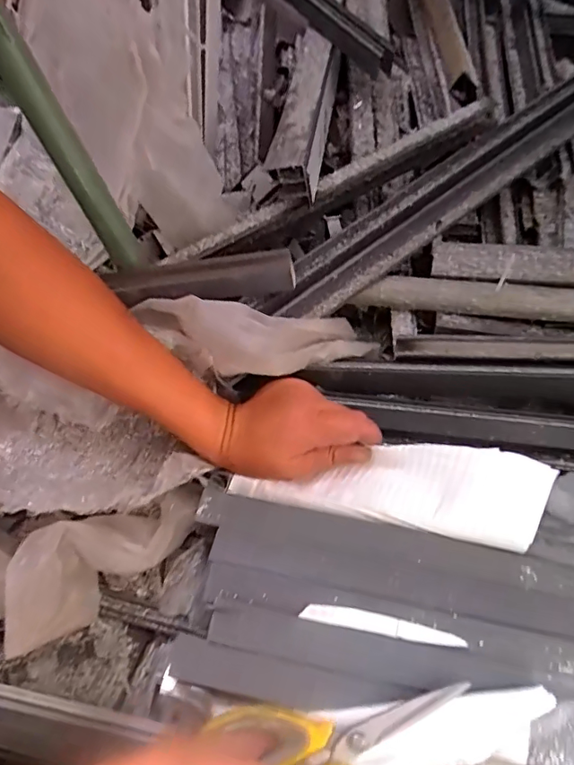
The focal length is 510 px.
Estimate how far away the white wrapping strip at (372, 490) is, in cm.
37.8
